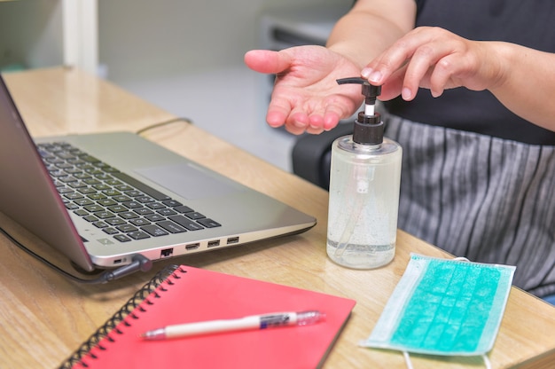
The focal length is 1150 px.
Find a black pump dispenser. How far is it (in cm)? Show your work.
Location: (364, 120)
Endpoints: (361, 77), (371, 144)
Span in the image = √((371 − 361)² + (144 − 77)²) = 68 px
Actual span ≈ 5.7 cm
Distance from the camera = focal length × actual span ÷ span in the image = 1150 × 5.7 ÷ 68 = 96.4 cm
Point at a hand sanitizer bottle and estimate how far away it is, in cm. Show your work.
Location: (363, 191)
Endpoints: (360, 267), (367, 82)
Span in the image = √((367 − 360)² + (267 − 82)²) = 185 px
Actual span ≈ 16.0 cm
Distance from the camera = focal length × actual span ÷ span in the image = 1150 × 16.0 ÷ 185 = 99.5 cm
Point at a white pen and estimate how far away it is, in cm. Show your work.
Location: (237, 325)
Endpoints: (141, 335), (324, 314)
Span in the image = √((324 − 141)² + (335 − 314)²) = 184 px
Actual span ≈ 14.4 cm
Distance from the camera = focal length × actual span ÷ span in the image = 1150 × 14.4 ÷ 184 = 90.0 cm
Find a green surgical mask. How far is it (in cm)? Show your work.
Location: (444, 308)
Endpoints: (361, 343), (510, 286)
Span in the image = √((510 − 361)² + (343 − 286)²) = 160 px
Actual span ≈ 13.1 cm
Distance from the camera = focal length × actual span ÷ span in the image = 1150 × 13.1 ÷ 160 = 94.2 cm
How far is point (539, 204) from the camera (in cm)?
127.7
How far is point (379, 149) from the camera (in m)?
0.98
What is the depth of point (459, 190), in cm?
131.9
